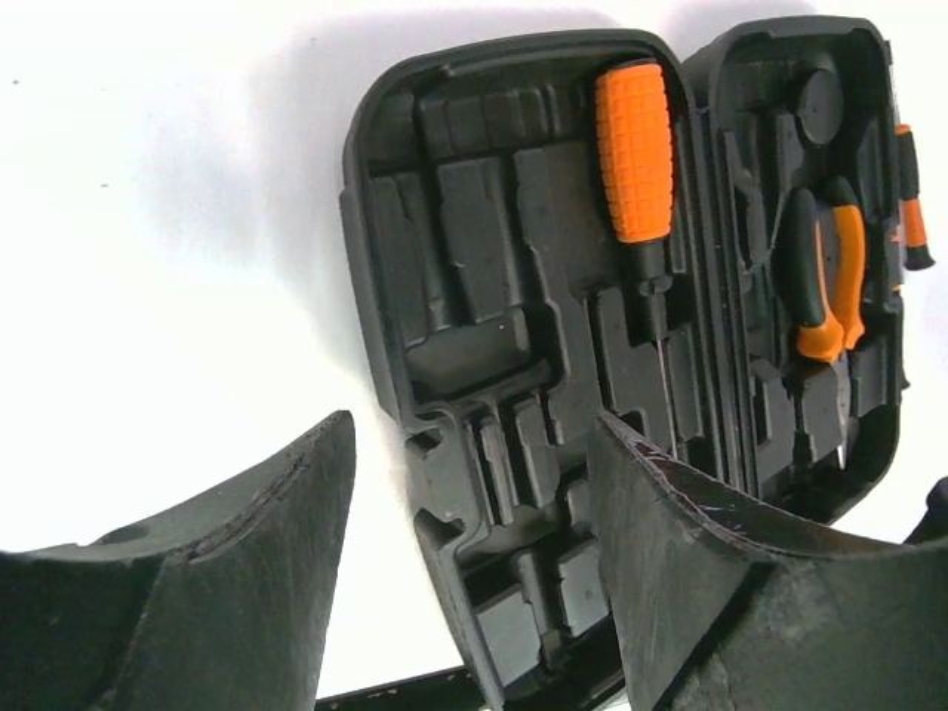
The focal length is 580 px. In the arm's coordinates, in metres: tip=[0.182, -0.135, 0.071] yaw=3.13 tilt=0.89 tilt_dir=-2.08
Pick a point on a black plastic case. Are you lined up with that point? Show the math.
Black plastic case: at (498, 307)
Spot straight below the gripper: (416, 405)
Offset right in the image ≈ 0.035 m
Offset up in the image ≈ 0.029 m
Image right, in the arm's axes = (cos(yaw), sin(yaw)) = (cos(3.13), sin(3.13)) = (-1.000, 0.012)
Image up, in the arm's axes = (-sin(yaw), cos(yaw)) = (-0.012, -1.000)
Move = offset right × image right + offset up × image up = 0.035 × (-1.000, 0.012) + 0.029 × (-0.012, -1.000) = (-0.035, -0.029) m
New position = tip + move = (0.182, -0.135) + (-0.035, -0.029) = (0.147, -0.164) m
Length of the move = √((-0.035)² + (-0.029)²) = 0.045 m
Lined up (within 0.02 m)? 0.045 ≥ 0.02, so no
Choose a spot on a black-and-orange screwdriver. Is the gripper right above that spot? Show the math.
Black-and-orange screwdriver: at (633, 122)
Spot straight below the gripper: (416, 405)
Offset right in the image ≈ 0.087 m
Offset up in the image ≈ 0.095 m
Image right, in the arm's axes = (cos(yaw), sin(yaw)) = (cos(3.13), sin(3.13)) = (-1.000, 0.012)
Image up, in the arm's axes = (-sin(yaw), cos(yaw)) = (-0.012, -1.000)
Move = offset right × image right + offset up × image up = 0.087 × (-1.000, 0.012) + 0.095 × (-0.012, -1.000) = (-0.088, -0.094) m
New position = tip + move = (0.182, -0.135) + (-0.088, -0.094) = (0.094, -0.229) m
Length of the move = √((-0.088)² + (-0.094)²) = 0.129 m
Lined up (within 0.02 m)? 0.129 ≥ 0.02, so no
